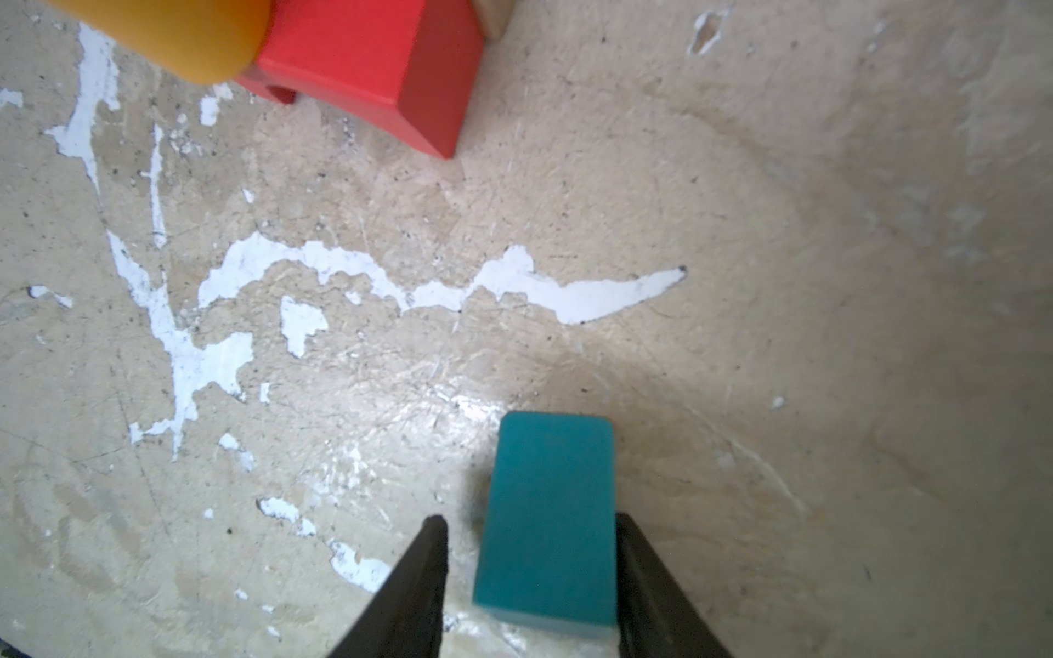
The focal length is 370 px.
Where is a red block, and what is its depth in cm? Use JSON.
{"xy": [385, 58], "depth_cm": 6.9}
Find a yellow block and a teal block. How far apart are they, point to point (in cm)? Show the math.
Yellow block: at (203, 37), depth: about 6.6 cm
Teal block: at (546, 577), depth: about 7.8 cm
Difference in the image plane: about 11.6 cm
Depth difference = 7.8 - 6.6 = 1.2 cm
Total distance = sqrt(difference in the image plane^2 + depth difference^2) = sqrt(11.6^2 + 1.2^2) = 11.7 cm
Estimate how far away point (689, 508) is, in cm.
9.4
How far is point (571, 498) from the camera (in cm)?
8.4
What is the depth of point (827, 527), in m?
0.090
